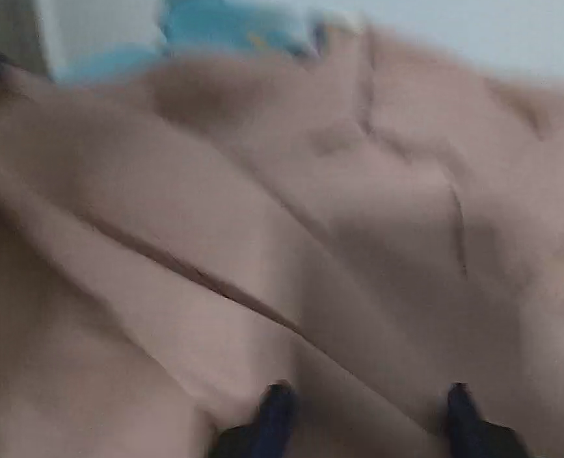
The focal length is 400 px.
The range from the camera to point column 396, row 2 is 33.4cm.
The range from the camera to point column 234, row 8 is 49.6cm.
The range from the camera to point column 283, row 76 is 28.3cm.
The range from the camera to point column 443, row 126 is 23.8cm.
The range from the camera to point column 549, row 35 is 23.9cm.
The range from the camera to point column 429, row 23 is 31.9cm.
